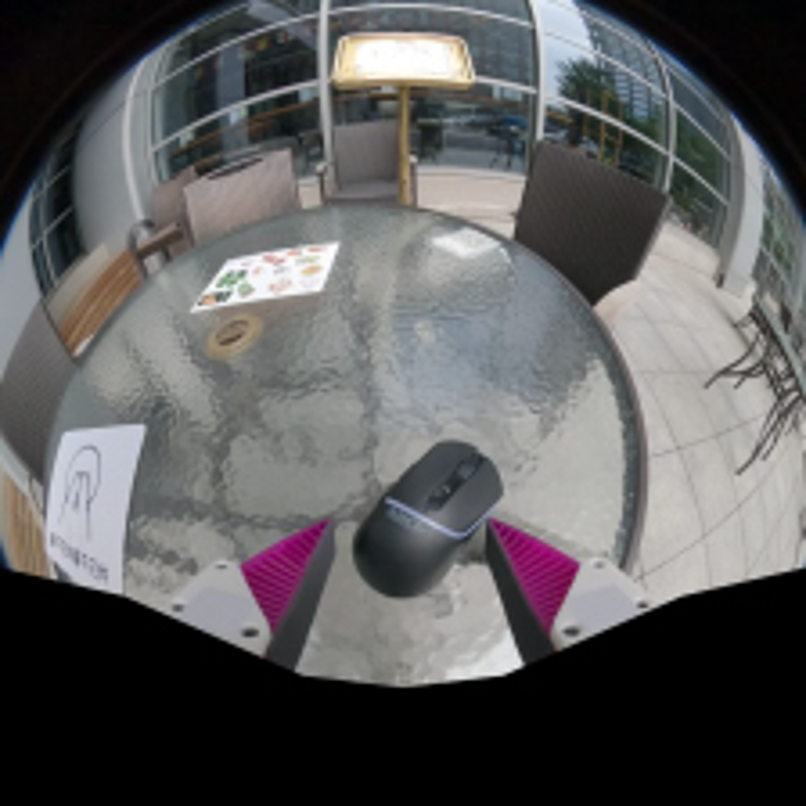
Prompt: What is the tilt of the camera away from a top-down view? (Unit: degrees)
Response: 36

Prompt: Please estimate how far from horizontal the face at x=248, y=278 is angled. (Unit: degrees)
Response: 0

